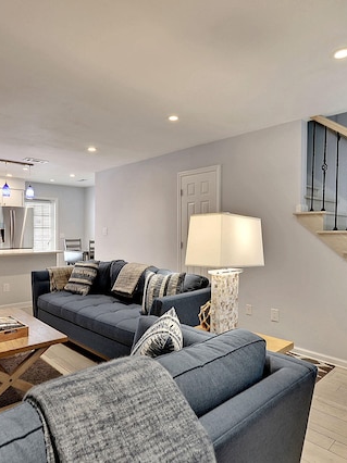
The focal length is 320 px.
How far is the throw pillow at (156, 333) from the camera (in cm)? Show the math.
Endpoints: (132, 347), (182, 347)
True size ≈ 20.4 cm
Apparent size = 182 − 132 = 50 px
Distance = focal length × true size ÷ apparent size = 320 × 20.4 ÷ 50 = 130.6 cm
